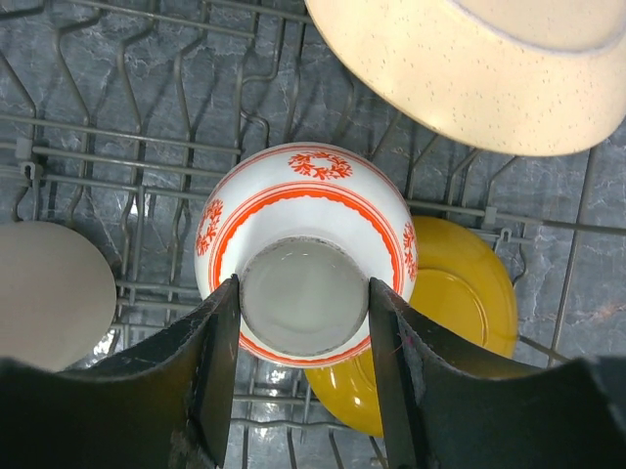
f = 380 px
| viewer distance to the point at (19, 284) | 5.8 in |
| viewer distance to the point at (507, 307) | 9.8 in |
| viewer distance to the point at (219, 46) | 9.1 in |
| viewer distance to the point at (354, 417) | 9.6 in |
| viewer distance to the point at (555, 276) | 11.1 in |
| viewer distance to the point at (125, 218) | 9.2 in |
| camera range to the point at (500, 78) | 6.1 in |
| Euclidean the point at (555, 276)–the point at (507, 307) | 2.6 in |
